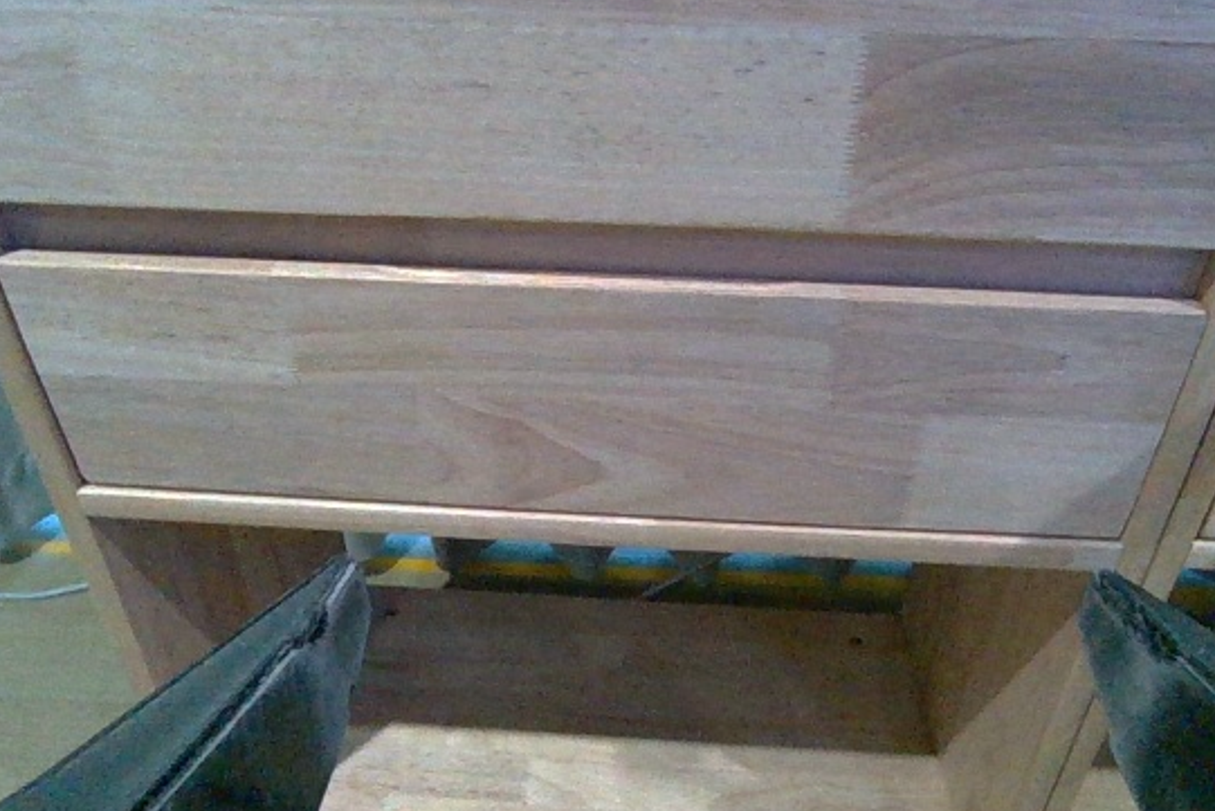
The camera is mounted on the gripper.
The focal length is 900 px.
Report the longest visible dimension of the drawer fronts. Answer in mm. About 541 millimetres.
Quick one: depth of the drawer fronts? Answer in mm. Roughly 422 millimetres.
